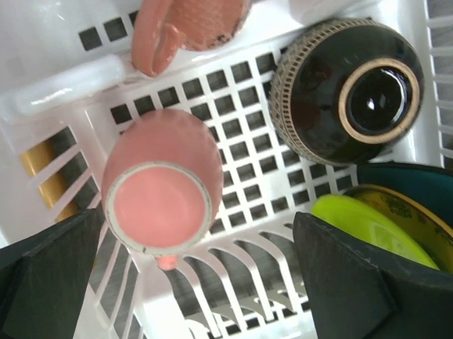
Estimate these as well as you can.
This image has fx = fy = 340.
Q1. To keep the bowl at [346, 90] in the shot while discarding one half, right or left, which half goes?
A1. left

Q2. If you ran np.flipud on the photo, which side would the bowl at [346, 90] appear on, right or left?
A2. right

